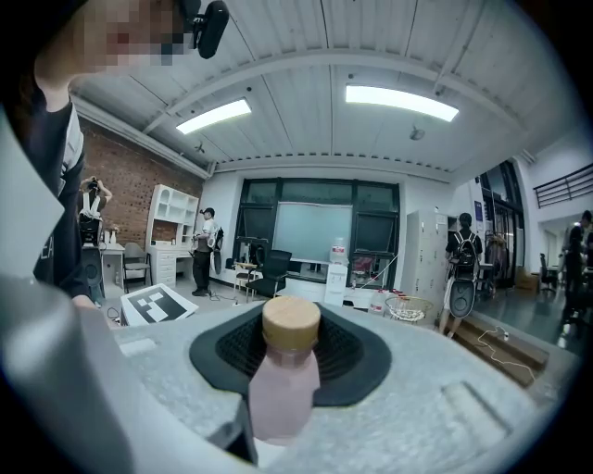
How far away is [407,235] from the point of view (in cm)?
202.5

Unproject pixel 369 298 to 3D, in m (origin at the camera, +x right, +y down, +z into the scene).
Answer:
(1.289, 1.124, 2.164)

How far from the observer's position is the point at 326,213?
2.743 metres

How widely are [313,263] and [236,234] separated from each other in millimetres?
1818

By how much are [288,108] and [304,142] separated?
714 mm

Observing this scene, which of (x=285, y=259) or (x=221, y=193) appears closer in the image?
(x=285, y=259)

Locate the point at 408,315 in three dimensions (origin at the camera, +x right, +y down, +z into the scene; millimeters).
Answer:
(1202, 864, 1133)

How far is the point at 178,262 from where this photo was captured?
2552 millimetres

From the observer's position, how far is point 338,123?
157.4 cm

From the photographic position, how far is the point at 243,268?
2.719 meters

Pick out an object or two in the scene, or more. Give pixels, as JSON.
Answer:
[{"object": "small container", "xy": [283, 380]}, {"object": "round wooden cap", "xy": [292, 323]}]

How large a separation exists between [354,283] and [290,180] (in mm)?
2459

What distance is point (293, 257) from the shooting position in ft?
9.207

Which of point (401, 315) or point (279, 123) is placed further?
point (279, 123)

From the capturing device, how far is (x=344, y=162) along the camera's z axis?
231.4cm

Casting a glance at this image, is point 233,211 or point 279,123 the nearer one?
point 279,123

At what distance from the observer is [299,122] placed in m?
1.659

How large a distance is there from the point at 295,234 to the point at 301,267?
669mm
